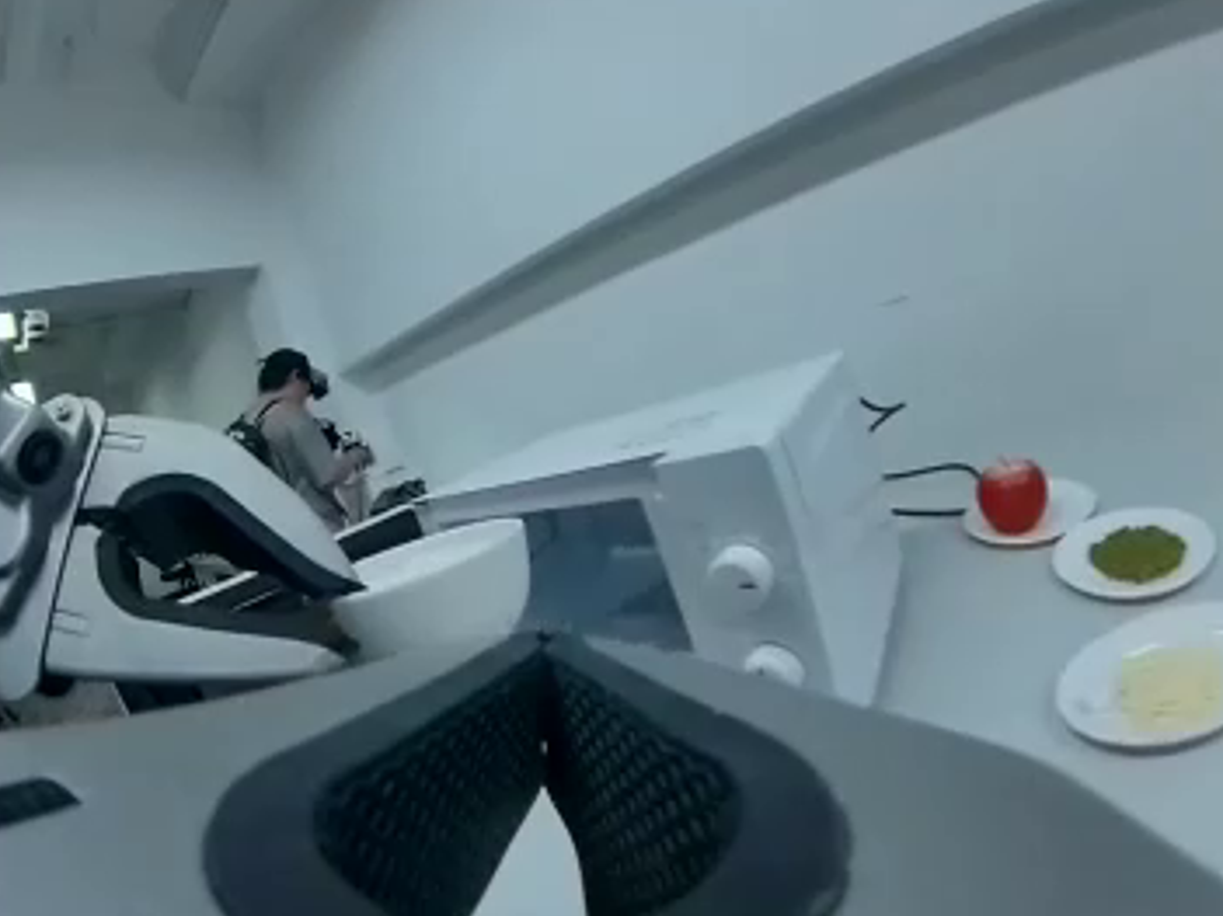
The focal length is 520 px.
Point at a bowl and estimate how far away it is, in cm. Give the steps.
Position in the image: (440, 586)
Edges: (346, 633), (527, 567)
Apparent size = sqrt((527 - 346)^2 + (633 - 567)^2) = 193 px
Physical size ≈ 6.9 cm
Depth = focal length * physical size / apparent size = 520 * 6.9 / 193 = 18.6 cm
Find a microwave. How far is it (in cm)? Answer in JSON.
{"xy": [775, 496], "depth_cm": 29.3}
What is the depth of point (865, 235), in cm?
119.4
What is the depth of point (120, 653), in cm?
12.7
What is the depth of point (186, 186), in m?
2.209
